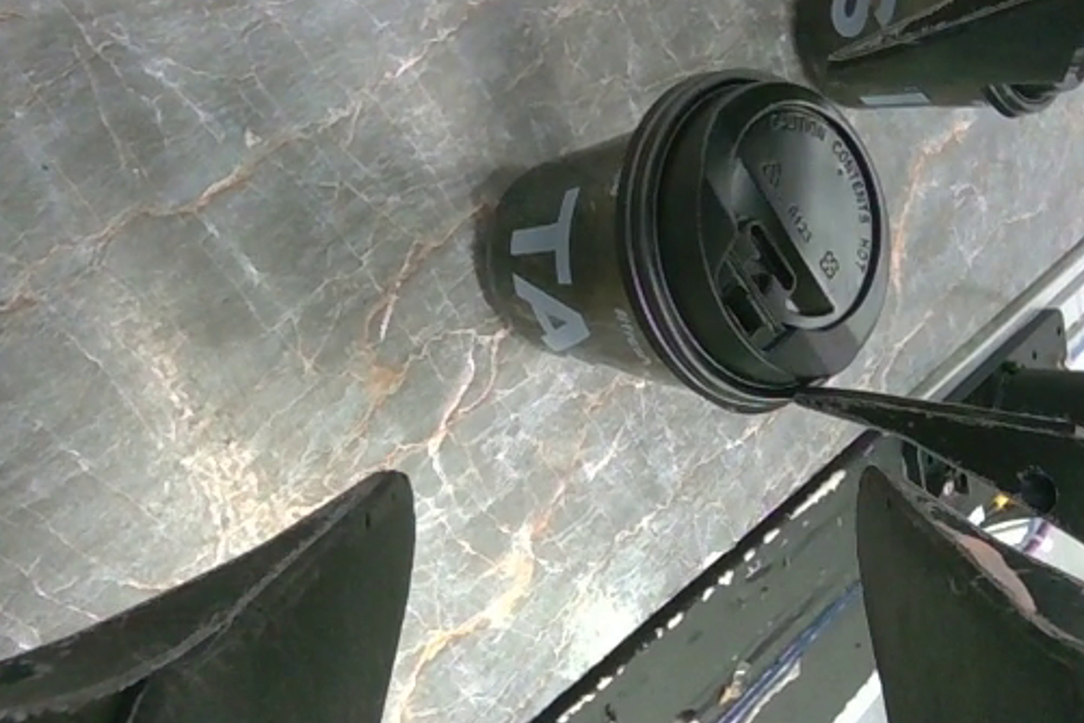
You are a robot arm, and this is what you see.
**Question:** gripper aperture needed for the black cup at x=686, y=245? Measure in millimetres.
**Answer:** The true width of the black cup at x=686, y=245 is 107 millimetres.

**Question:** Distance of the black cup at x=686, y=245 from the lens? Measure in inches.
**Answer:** The distance between the lens and the black cup at x=686, y=245 is 8.7 inches.

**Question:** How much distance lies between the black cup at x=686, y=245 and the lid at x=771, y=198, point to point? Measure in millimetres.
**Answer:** The lid at x=771, y=198 lies at a distance from the black cup at x=686, y=245 of about 32 millimetres.

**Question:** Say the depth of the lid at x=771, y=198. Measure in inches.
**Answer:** The camera sees the lid at x=771, y=198 at a depth of 9.4 inches.

